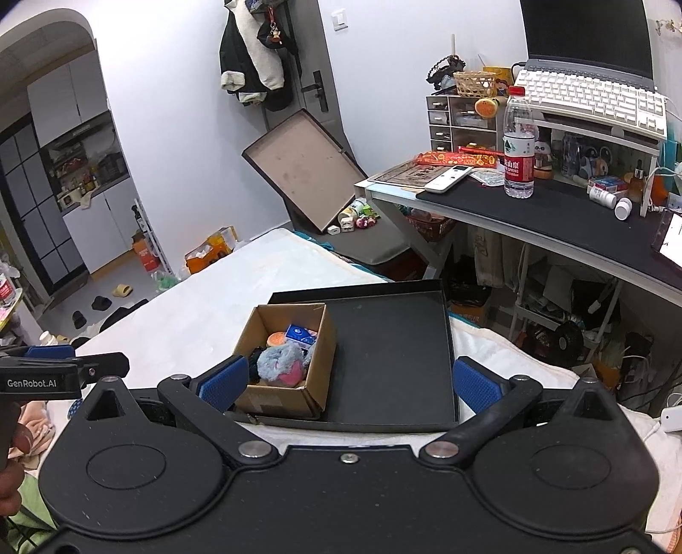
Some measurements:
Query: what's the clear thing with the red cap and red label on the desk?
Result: A plastic bottle
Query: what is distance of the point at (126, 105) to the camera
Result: I'd say 47.8 in.
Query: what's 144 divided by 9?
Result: 16
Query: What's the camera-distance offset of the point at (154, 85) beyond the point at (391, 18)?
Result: by 17.7 in
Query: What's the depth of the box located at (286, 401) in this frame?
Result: 18.1 in.
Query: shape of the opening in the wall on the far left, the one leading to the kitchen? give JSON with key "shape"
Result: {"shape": "arched"}
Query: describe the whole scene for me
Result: A gripper with blue pads is held over a white-covered surface, where a small open cardboard box of items sits on a black tray. To the right is a cluttered desk with a keyboard, a screen and a bottle. Behind are a door with clothes hanging by it and an archway into a kitchen area.
